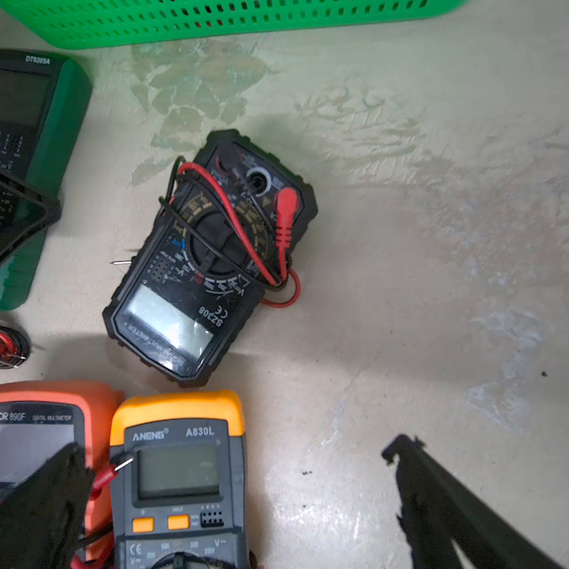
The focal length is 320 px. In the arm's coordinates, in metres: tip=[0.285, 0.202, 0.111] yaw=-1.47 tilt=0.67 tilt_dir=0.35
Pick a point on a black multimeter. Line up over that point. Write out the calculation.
Black multimeter: pixel (208, 256)
Where the gripper would land: (274, 406)
Offset right in the picture ~ -0.027 m
Offset up in the picture ~ 0.073 m
Picture right, in the arm's axes = (cos(yaw), sin(yaw)) = (cos(-1.47), sin(-1.47)) = (0.101, -0.995)
Picture up, in the arm's axes = (-sin(yaw), cos(yaw)) = (0.995, 0.101)
Move = offset right * picture right + offset up * picture up = -0.027 * (0.101, -0.995) + 0.073 * (0.995, 0.101) = (0.070, 0.034) m
New position = tip + move = (0.285, 0.202) + (0.070, 0.034) = (0.355, 0.236) m
Distance to move = sqrt(0.070**2 + 0.034**2) = 0.078 m
Lined up before moving (within 0.02 m)? 0.078 >= 0.02, so no
